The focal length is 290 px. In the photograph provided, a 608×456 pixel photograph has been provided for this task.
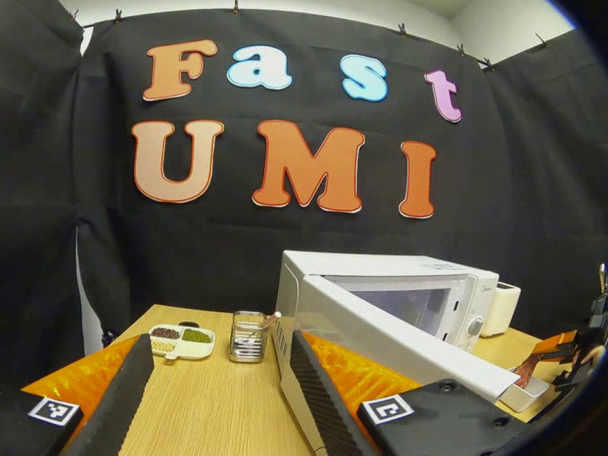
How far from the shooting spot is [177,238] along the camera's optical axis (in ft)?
2.86

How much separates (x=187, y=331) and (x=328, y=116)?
896 mm

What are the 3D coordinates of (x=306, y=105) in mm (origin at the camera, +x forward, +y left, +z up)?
(932, -35, 490)

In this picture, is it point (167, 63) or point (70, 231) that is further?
point (167, 63)

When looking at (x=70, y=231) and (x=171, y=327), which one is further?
(x=70, y=231)

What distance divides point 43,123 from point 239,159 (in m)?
0.68

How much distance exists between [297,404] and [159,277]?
2.370 feet

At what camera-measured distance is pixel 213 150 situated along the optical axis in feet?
2.84

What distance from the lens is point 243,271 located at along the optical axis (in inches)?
36.46

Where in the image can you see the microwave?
(402, 293)

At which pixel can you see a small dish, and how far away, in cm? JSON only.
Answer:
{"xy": [181, 341], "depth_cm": 56.0}

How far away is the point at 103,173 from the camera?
796 millimetres

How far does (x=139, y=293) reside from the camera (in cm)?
91.0

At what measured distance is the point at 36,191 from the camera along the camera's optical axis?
0.55 meters

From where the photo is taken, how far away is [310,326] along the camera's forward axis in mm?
389

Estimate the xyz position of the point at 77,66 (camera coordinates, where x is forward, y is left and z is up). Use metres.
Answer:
(0.664, 0.814, 0.739)

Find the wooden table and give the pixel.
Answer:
(217, 435)

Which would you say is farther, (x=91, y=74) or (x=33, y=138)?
(x=91, y=74)

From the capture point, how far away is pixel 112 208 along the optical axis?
0.83m

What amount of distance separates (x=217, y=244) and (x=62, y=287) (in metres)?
0.58
